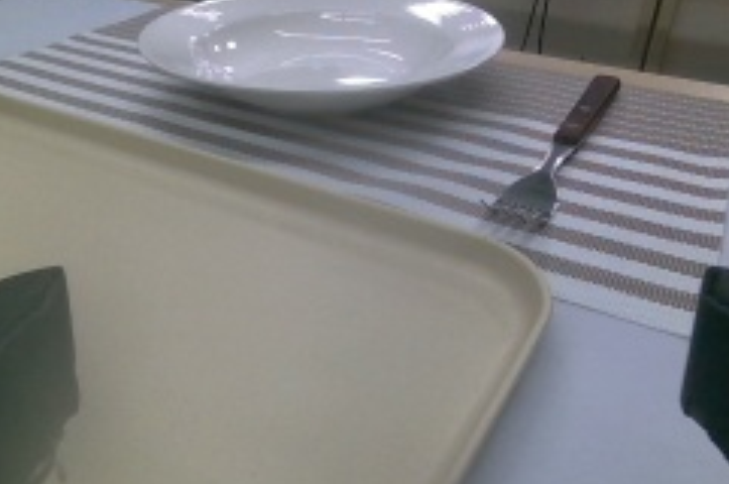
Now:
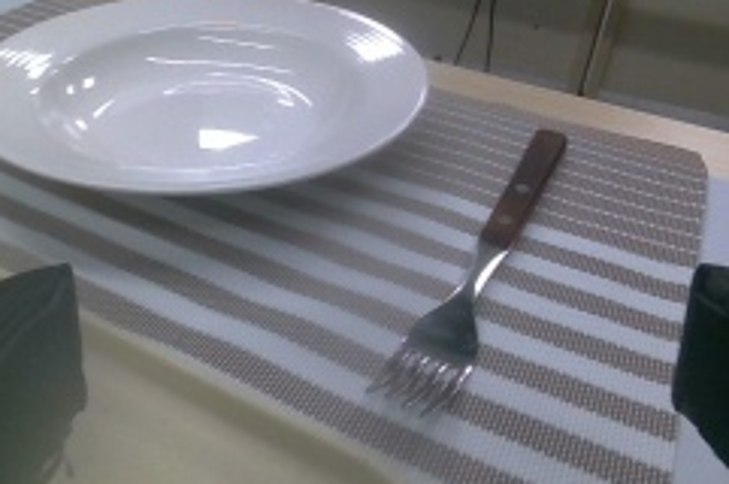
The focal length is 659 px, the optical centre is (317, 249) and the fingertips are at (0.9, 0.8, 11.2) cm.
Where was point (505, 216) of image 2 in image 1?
[573, 123]
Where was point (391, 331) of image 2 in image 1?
[487, 192]
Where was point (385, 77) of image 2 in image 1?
[469, 34]
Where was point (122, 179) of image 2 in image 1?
[276, 87]
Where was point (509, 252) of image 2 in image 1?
[576, 149]
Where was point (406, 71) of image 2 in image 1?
[487, 30]
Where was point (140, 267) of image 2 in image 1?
[281, 158]
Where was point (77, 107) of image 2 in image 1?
[222, 60]
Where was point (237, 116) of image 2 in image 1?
[347, 67]
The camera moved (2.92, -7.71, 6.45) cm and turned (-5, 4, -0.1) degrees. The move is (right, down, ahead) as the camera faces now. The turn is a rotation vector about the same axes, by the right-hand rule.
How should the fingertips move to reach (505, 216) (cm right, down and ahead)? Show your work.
Match in image 1: (573, 123)
Lens distortion: small
With the camera's turn undone = (573, 123) rotated by (5, -4, 0.1) degrees = (526, 66)
Shift in y = 66 - 216 = -150 px
Pixels from centre = 66 - 249 = -183 px
Depth = (focal length * move down - pixels from centre * move ahead) / shift = (659 * (-7.71) - (-183) * 6.45) / (-150) = (-5080.89 - (-1180.35)) / (-150) = -3900.54 / (-150) = 26.0 cm
Right of the camera = (x - centre x) * depth / focal length = (505 - 317) * 26.0 / 659 = 7.4 cm
Down from the camera = (y - centre y) * depth / focal length = (216 - 249) * 26.0 / 659 = -1.3 cm
Offset = (right, down, depth) - fingertips = (7.4, -1.3, 26.0) - (0.9, 0.8, 11.2) = (6.5, -2.1, 14.8) cm
Would closing now pinch that exact spot? no
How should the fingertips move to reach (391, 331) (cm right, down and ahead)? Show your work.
Match in image 1: (487, 192)
Lens distortion: small
With the camera's turn undone = (487, 192) rotated by (5, -4, 0.1) degrees = (440, 135)
Shift in y = 135 - 331 = -196 px
Pixels from centre = 135 - 249 = -114 px
Depth = (focal length * move down - pixels from centre * move ahead) / shift = (659 * (-7.71) - (-114) * 6.45) / (-196) = (-5080.89 - (-735.3)) / (-196) = -4345.59 / (-196) = 22.2 cm
Right of the camera = (x - centre x) * depth / focal length = (391 - 317) * 22.2 / 659 = 2.5 cm
Down from the camera = (y - centre y) * depth / focal length = (331 - 249) * 22.2 / 659 = 2.8 cm
Offset = (right, down, depth) - fingertips = (2.5, 2.8, 22.2) - (0.9, 0.8, 11.2) = (1.6, 2.0, 11.0) cm
Would closing now pinch that exact spot? no
